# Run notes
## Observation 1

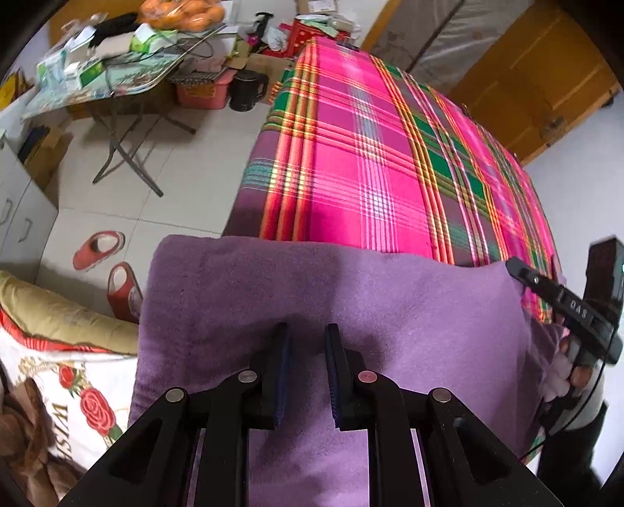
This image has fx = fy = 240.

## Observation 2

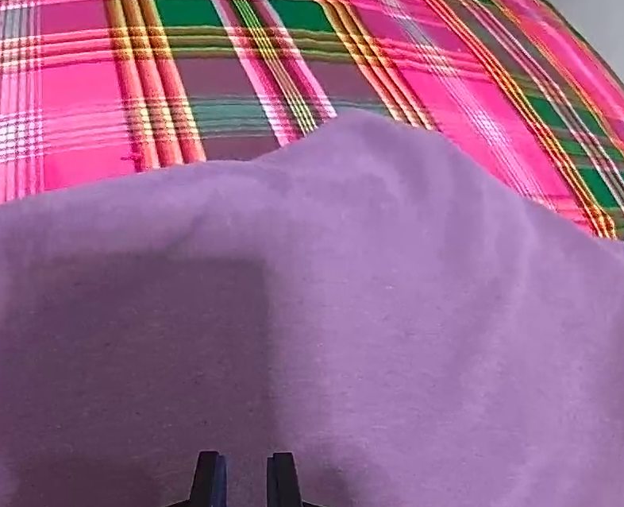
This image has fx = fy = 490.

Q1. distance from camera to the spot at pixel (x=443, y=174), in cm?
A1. 21.9

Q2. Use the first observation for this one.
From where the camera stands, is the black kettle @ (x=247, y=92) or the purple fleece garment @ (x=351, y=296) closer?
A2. purple fleece garment

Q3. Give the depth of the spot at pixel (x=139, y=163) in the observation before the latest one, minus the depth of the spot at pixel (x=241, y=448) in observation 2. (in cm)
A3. 68.3

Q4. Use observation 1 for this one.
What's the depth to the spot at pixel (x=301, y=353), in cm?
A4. 11.4

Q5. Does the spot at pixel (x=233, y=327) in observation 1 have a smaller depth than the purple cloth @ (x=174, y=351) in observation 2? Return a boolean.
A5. true

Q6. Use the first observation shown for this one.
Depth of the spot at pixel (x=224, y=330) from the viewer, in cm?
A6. 10.4

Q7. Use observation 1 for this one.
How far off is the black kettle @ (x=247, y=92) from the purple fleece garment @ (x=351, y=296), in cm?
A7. 132.6

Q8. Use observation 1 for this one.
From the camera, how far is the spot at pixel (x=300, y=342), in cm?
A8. 11.5

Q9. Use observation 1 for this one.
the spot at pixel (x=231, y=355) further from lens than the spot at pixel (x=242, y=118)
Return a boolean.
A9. false

